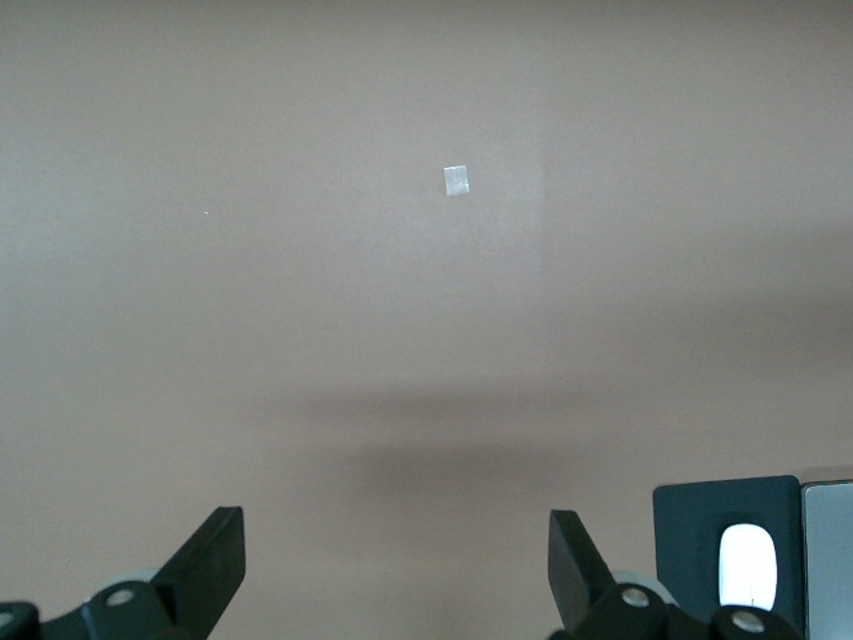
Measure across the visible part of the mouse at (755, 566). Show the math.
Real span ≈ 6.0 cm
Edges: (719, 566), (776, 566)
Apparent span = 776 - 719 = 57 px
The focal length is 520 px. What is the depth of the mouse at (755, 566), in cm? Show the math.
Depth = focal length * real span / apparent span = 520 * 6.0 / 57 = 54.7 cm
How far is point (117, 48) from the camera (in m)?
0.56
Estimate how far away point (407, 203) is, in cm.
56.2
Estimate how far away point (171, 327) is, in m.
0.59
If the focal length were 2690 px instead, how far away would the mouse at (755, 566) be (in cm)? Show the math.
Depth = focal length * real span / apparent span = 2690 * 6.0 / 57 = 283.2 cm
